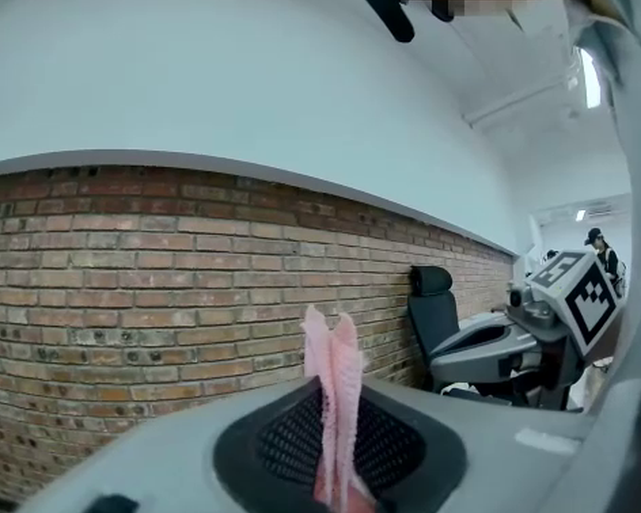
(1) Determine whether the spot at pixel <181, 173> is positioned at a distance of less than 0.48 m from the camera.
Solution: no
(2) What distance is the spot at pixel <188, 274> from the camera at in metres?
Solution: The range from the camera to the spot at pixel <188, 274> is 0.584 m.
(3) Which is nearer to the camera, would you say: the spot at pixel <443, 125> or the spot at pixel <204, 228>?
Solution: Between the spot at pixel <443, 125> and the spot at pixel <204, 228>, the one that comes first in depth is the spot at pixel <204, 228>.
(4) The spot at pixel <417, 312> nearer to the lens than the spot at pixel <503, 270>?
Solution: yes
(5) If I drew a straight line from the spot at pixel <399, 223> to the spot at pixel <503, 270>, how long would it be in metres?
Solution: The Euclidean distance from the spot at pixel <399, 223> to the spot at pixel <503, 270> measures 2.144 m.
(6) Tell me how far into the scene the spot at pixel <399, 223> sits, measured from the camera. [metres]
Solution: Along the camera's viewing axis, the spot at pixel <399, 223> is 1.089 m out.
